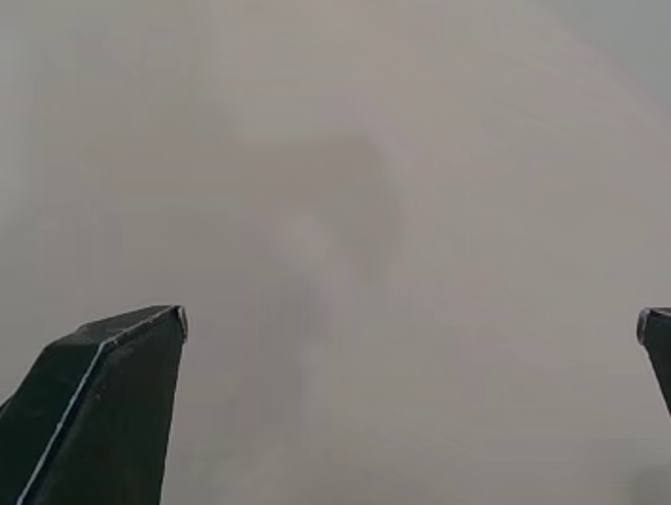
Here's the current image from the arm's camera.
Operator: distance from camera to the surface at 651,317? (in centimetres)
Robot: 10.1 centimetres from the camera.
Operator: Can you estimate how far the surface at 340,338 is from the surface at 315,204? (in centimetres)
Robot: The distance is about 4.7 centimetres.
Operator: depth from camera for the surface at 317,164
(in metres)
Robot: About 0.242 metres from the camera.
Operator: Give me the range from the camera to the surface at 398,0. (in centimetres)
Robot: About 29.2 centimetres.
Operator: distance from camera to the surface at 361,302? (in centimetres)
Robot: 22.0 centimetres or so.
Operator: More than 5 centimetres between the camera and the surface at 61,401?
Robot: Yes.
